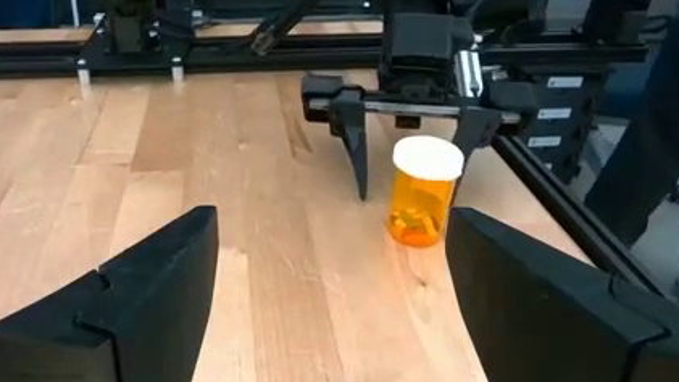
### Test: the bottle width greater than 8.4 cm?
no

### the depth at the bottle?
34.2 cm

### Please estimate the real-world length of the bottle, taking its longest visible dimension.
7.8 cm

